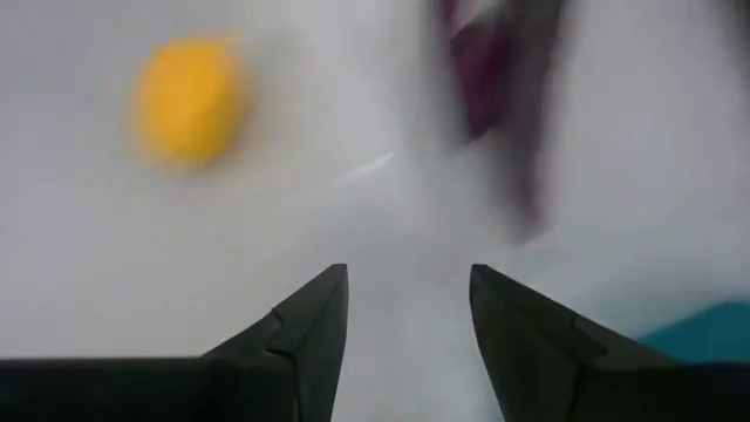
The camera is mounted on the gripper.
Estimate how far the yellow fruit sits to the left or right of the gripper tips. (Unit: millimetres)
Left by 100 mm.
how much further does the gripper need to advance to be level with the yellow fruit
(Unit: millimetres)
About 92 mm.
